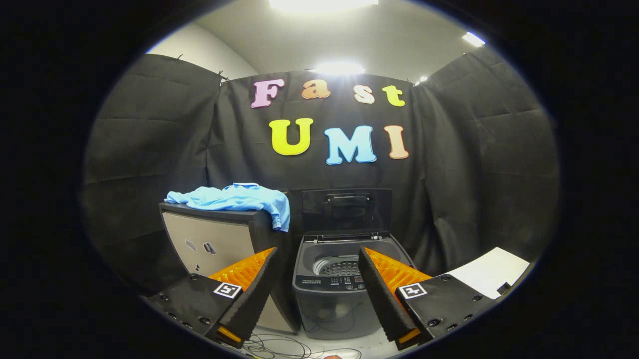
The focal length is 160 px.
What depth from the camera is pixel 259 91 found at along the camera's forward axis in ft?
3.413

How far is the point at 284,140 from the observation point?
110.2 cm

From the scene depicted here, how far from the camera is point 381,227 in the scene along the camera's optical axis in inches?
24.44

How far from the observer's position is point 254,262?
11.3cm

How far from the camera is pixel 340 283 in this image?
37.2cm

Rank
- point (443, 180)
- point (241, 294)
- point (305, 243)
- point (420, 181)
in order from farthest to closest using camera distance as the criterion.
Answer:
1. point (420, 181)
2. point (443, 180)
3. point (305, 243)
4. point (241, 294)

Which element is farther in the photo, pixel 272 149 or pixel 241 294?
pixel 272 149

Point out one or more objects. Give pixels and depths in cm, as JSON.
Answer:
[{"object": "light blue garment", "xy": [234, 198], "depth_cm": 37.1}, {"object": "small grey top-loading washing machine", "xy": [329, 294], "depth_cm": 34.4}, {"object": "dark cabinet", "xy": [214, 239], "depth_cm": 32.4}, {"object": "perforated drum", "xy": [339, 267], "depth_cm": 58.1}]

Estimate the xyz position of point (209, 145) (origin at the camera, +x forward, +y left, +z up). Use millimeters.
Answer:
(917, 804, 333)

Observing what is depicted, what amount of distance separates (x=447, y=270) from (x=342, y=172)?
3.583 feet

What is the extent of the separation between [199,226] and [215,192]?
0.168 metres

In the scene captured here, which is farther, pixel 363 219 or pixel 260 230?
pixel 363 219

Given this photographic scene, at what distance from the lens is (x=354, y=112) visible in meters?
1.089

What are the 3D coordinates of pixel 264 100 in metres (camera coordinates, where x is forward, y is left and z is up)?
(1.057, 0.458, 0.769)

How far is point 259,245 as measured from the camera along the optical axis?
1.091 feet

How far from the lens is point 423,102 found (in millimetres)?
997

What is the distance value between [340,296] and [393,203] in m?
0.894

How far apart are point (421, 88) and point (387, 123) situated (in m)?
0.592
